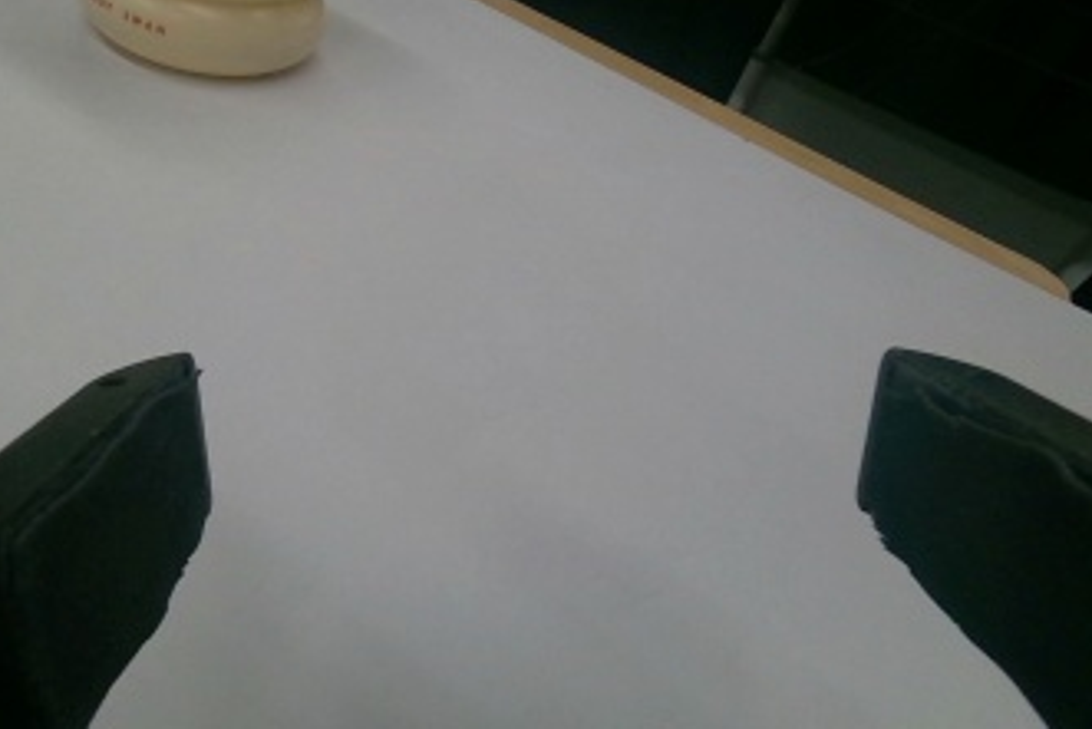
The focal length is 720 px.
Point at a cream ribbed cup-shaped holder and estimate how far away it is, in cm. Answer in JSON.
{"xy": [206, 4], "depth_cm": 28.3}
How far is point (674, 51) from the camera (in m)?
1.660
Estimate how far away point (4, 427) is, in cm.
16.7
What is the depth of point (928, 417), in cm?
7.8
